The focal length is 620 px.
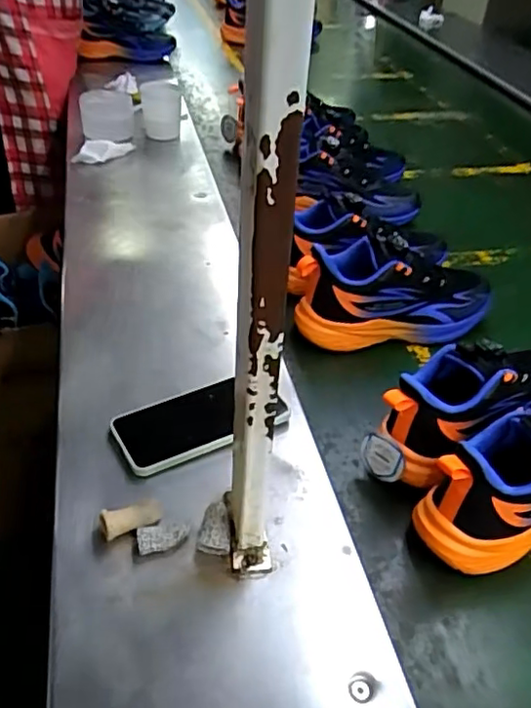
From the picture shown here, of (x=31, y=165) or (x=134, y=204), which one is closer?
(x=134, y=204)

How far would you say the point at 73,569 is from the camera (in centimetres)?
46.3

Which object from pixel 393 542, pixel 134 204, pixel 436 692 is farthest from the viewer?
pixel 134 204

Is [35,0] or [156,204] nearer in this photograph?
[156,204]

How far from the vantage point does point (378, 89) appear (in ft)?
5.255

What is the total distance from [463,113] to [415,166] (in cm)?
32.1

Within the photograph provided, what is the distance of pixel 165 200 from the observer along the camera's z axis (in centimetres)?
96.8

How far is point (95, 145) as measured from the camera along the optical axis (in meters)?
1.063

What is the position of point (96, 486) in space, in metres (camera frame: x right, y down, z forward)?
(-0.149, 0.116, 0.533)

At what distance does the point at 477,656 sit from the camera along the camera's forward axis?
446 millimetres

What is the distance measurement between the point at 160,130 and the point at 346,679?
3.411ft

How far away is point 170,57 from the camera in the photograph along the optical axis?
5.058 ft

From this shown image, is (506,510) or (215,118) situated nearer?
(506,510)

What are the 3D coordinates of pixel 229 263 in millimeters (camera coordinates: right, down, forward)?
(-47, -117, 824)

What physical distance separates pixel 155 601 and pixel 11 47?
1178 mm

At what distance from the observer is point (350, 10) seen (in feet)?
8.272

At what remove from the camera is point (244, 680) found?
15.77 inches

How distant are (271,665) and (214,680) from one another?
4.1 cm

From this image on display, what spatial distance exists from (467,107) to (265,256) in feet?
4.219

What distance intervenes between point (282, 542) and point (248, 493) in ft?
0.255

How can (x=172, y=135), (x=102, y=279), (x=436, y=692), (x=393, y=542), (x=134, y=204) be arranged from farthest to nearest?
(x=172, y=135) → (x=134, y=204) → (x=102, y=279) → (x=393, y=542) → (x=436, y=692)

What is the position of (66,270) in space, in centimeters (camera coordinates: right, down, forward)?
(-27.0, -11.2, 84.5)

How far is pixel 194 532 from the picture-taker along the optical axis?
1.599ft
